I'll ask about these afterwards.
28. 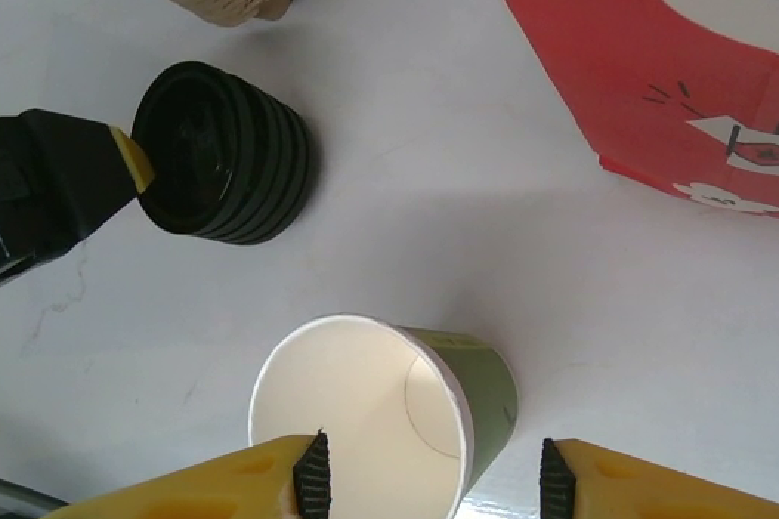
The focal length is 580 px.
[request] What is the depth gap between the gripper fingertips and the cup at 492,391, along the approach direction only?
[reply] 12.1 cm
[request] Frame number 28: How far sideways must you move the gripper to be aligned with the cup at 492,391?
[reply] right: 2.5 cm
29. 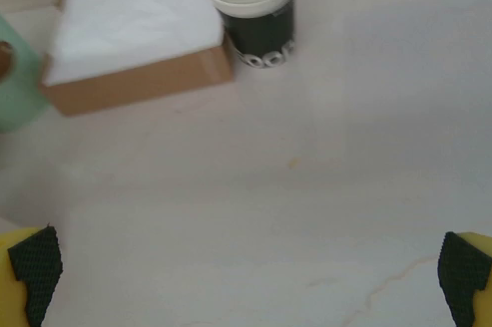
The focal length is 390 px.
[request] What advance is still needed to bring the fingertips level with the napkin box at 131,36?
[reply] 37.2 cm
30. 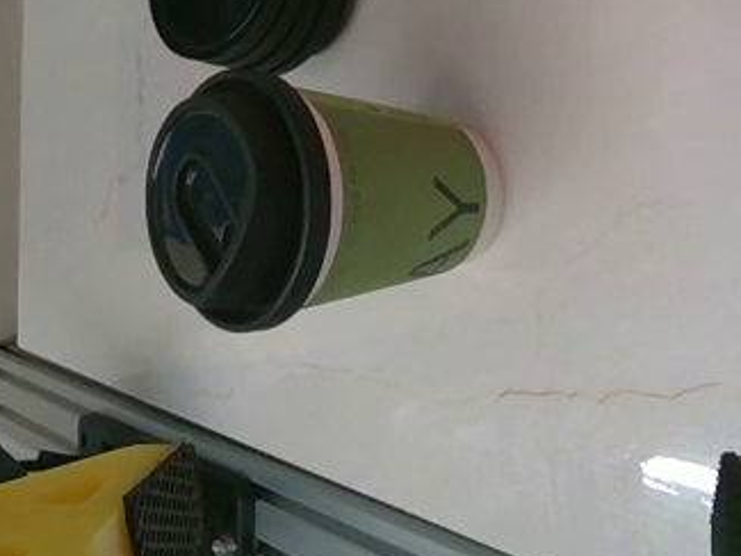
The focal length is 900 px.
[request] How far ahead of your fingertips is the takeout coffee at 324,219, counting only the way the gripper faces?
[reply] 17.3 cm
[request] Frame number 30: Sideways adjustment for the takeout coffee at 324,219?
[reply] left: 4.0 cm
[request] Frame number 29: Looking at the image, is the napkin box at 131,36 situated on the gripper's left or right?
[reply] left
